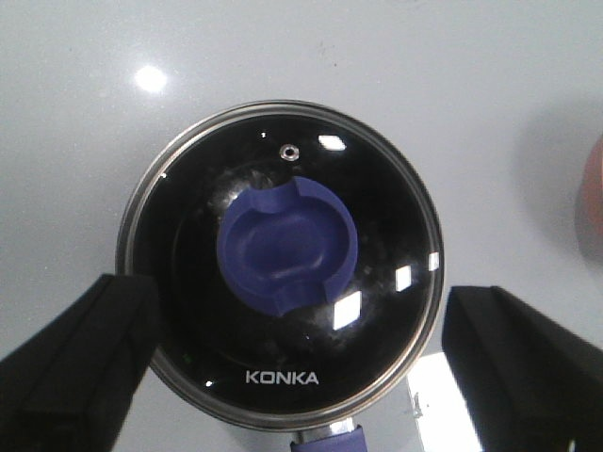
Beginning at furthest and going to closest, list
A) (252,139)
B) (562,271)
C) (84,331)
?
(562,271), (252,139), (84,331)

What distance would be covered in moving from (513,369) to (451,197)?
273 mm

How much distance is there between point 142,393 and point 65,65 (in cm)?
23.7

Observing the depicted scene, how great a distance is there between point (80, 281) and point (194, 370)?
133mm

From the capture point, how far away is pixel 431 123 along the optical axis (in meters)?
0.356

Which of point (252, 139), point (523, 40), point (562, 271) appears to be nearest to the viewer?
point (252, 139)

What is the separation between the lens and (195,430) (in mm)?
307

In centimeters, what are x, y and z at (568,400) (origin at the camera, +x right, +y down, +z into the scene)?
(4.5, 3.3, 7.9)

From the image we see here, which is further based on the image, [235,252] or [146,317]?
[235,252]

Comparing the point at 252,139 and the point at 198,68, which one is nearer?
the point at 252,139

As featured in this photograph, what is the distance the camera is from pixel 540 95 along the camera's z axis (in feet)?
1.205

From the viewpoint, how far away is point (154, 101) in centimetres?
34.1

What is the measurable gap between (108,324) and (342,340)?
6.15 inches

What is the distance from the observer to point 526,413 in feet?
0.255

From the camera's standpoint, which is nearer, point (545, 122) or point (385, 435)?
point (385, 435)

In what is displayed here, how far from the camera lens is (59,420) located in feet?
0.239

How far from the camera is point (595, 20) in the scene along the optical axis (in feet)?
1.262

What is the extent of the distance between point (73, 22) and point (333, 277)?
28.8 cm

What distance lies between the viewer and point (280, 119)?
25.3cm

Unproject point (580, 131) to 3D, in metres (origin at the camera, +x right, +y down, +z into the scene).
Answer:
(0.216, -0.059, 0.364)

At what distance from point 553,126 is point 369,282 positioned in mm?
227

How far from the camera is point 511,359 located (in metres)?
0.089

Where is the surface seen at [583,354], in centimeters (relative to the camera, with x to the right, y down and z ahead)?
(4.9, 2.6, 8.2)
